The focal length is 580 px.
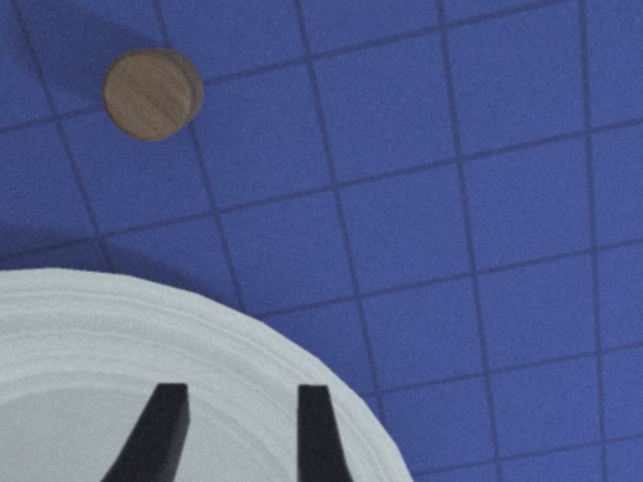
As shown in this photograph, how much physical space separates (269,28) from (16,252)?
119mm

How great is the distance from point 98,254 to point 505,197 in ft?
0.473

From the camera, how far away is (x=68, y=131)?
190 millimetres

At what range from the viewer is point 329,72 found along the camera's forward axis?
7.34 inches

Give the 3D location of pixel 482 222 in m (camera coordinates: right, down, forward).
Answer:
(0.056, -0.006, 0.205)

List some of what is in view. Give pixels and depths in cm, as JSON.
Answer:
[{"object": "cylinder", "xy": [152, 93], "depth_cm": 16.2}, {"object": "plate", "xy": [38, 419], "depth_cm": 22.2}]

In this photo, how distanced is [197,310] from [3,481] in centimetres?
12.4

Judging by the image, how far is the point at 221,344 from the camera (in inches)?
7.85

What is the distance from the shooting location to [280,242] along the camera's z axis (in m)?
0.205

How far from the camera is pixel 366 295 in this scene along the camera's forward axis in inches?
8.39

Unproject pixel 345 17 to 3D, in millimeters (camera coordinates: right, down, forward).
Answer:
(7, -69, 181)

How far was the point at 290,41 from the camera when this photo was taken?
18.3 centimetres

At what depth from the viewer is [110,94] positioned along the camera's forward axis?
6.36 inches

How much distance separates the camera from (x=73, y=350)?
0.206 m

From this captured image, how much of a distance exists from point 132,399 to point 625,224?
0.628ft
